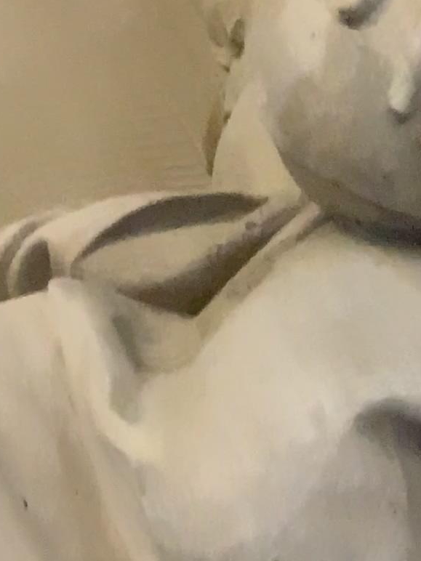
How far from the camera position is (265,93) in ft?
4.46

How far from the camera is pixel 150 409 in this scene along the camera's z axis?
4.03ft

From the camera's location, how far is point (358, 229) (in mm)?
1411

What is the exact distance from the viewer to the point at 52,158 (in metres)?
3.14

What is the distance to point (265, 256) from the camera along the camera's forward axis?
4.69 ft

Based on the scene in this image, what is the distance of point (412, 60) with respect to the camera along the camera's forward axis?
1.20m

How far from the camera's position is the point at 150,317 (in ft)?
5.06

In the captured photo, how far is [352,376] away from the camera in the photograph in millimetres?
1125

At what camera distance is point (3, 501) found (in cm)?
131
